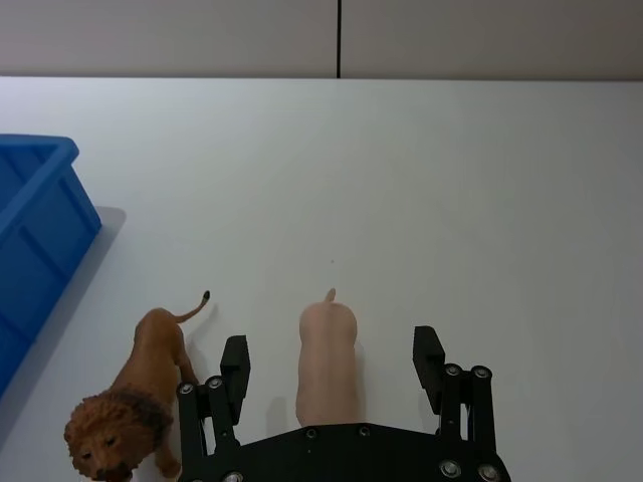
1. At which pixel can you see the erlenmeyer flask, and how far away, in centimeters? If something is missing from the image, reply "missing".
missing
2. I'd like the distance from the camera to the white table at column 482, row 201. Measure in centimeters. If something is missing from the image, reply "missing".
32.4
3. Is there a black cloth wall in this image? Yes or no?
no
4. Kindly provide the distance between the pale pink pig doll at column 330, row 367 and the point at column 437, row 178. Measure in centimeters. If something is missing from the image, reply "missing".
22.1
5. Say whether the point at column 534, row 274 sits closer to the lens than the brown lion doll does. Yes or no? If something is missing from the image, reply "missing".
no
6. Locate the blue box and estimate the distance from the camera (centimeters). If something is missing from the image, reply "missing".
column 36, row 230, 23.7 cm
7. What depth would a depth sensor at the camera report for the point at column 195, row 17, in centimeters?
43.9
